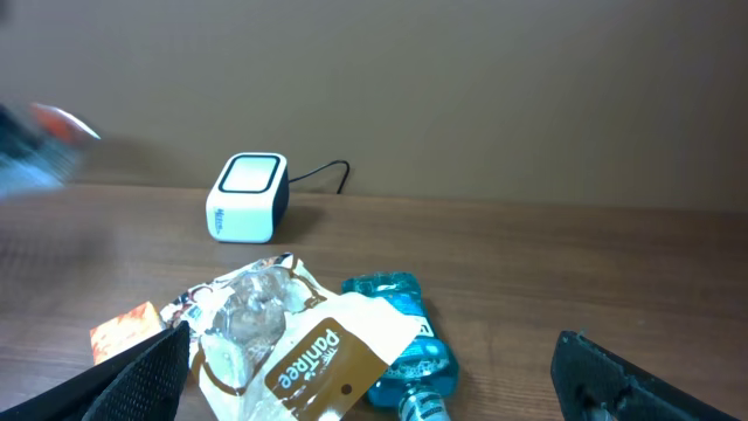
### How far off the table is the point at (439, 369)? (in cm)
roughly 3.2 cm

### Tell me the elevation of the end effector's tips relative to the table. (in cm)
roughly 18.8 cm

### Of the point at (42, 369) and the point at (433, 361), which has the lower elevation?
the point at (42, 369)

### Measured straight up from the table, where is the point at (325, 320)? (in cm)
roughly 4.3 cm

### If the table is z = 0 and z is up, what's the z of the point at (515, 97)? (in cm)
roughly 16.3 cm

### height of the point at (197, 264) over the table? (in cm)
roughly 0.0 cm

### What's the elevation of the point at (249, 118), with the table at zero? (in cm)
roughly 12.4 cm

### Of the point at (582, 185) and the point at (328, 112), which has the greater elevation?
the point at (328, 112)

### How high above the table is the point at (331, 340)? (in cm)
roughly 4.0 cm

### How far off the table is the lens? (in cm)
roughly 26.1 cm

